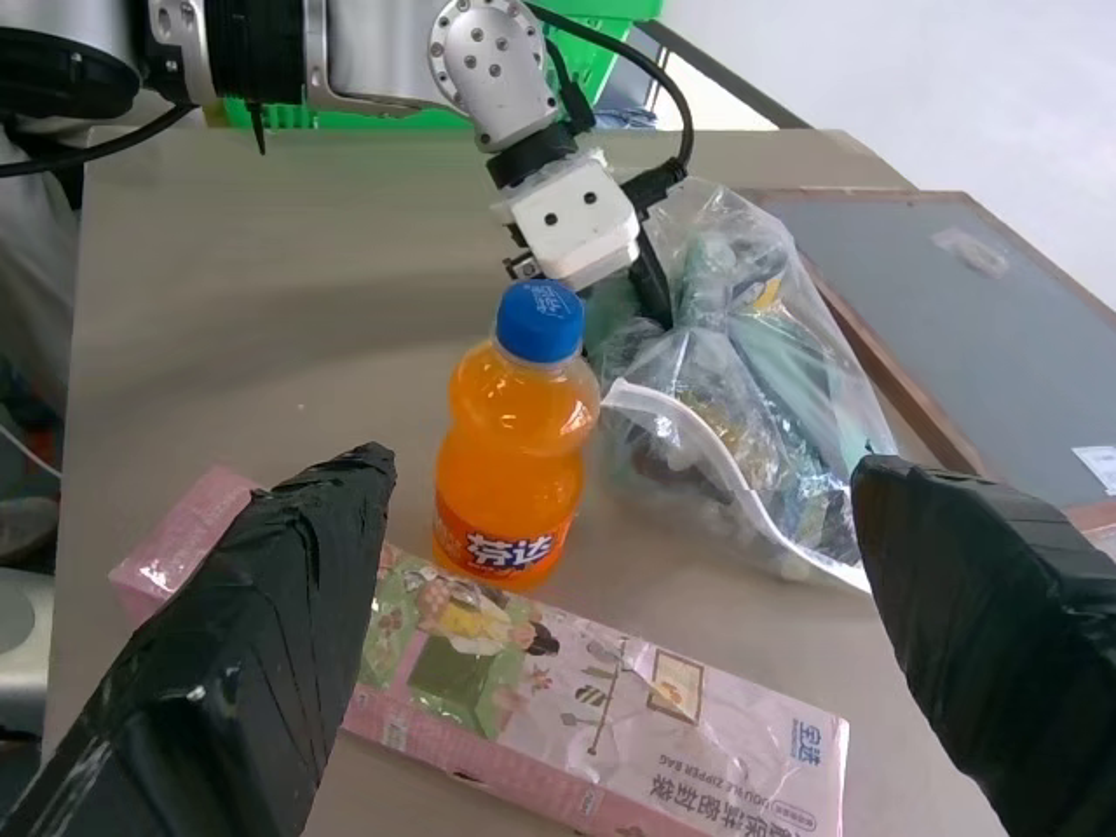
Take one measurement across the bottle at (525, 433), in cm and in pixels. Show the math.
Physical size: about 4.8 cm
Endpoints: (453, 418), (581, 446)
Size in pixels = sqrt((581 - 453)^2 + (446 - 418)^2) = 131 px
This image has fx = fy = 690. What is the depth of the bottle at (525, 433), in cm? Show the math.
Distance from the camera = focal length * physical size / size in pixels = 690 * 4.8 / 131 = 25.3 cm
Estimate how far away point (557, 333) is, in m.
0.224
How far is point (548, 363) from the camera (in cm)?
23.1
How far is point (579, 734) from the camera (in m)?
0.237
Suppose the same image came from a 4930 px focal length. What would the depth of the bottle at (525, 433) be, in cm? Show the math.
Distance from the camera = focal length * physical size / size in pixels = 4930 * 4.8 / 131 = 180.6 cm
